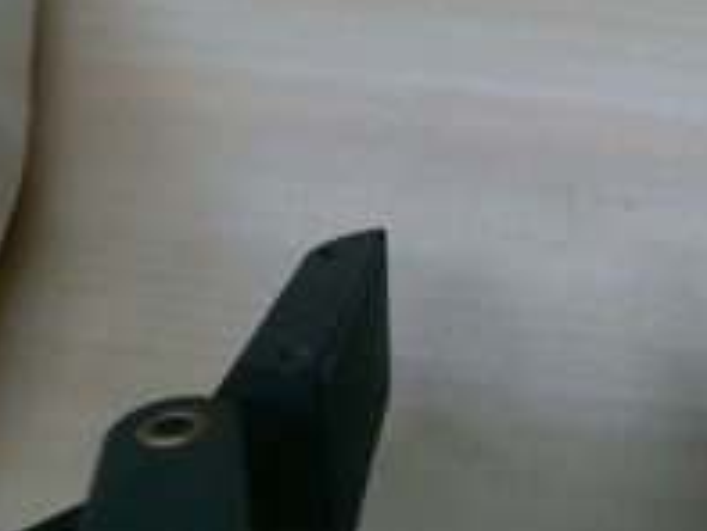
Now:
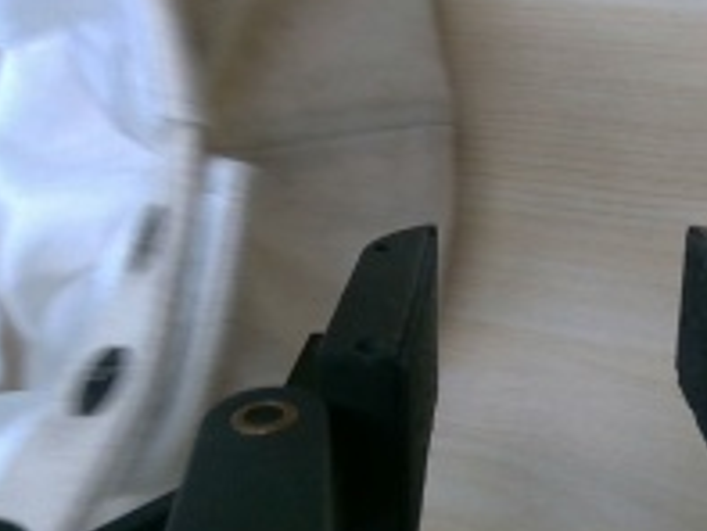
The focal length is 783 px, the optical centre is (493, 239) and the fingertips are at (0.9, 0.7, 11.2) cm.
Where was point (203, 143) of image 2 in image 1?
out of view
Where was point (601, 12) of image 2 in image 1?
[275, 86]
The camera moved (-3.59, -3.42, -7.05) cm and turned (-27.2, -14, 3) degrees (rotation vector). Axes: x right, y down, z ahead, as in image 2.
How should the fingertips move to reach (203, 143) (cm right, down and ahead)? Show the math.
In image 1: out of view, so can't triangulate
Estimated depth ≈ 12.9 cm
Right of the camera = (x − centre x) × depth ÷ focal length = (203 − 493) × 12.9 ÷ 783 = -4.8 cm
Down from the camera = (y − centre y) × depth ÷ focal length = (143 − 239) × 12.9 ÷ 783 = -1.6 cm
From the fingertips = (right, down, depth) − fingertips = (-4.8, -1.6, 12.9) − (0.9, 0.7, 11.2) = (-5.7, -2.3, 1.7) cm
Between the fingers? no
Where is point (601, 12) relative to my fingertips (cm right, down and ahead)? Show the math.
In image 1: (275, 86)
Lens distortion: small
Corrected for the turn = (275, 86) rotated by (27.2, 14, -3) degrees = (428, -351)
Shift in y = -351 − 12 = -363 px
Pixels from centre = -351 − 239 = -590 px
Depth = (focal length × move down − pixels from centre × move ahead) ÷ shift = (783 × (-3.42) − (-590) × (-7.05)) ÷ (-363) = (-2677.86 − 4159.5) ÷ (-363) = -6837.36 ÷ (-363) = 18.8 cm
Right of the camera = (x − centre x) × depth ÷ focal length = (601 − 493) × 18.8 ÷ 783 = 2.6 cm
Down from the camera = (y − centre y) × depth ÷ focal length = (12 − 239) × 18.8 ÷ 783 = -5.5 cm
From the fingertips = (right, down, depth) − fingertips = (2.6, -5.5, 18.8) − (0.9, 0.7, 11.2) = (1.7, -6.2, 7.6) cm
Between the fingers? no
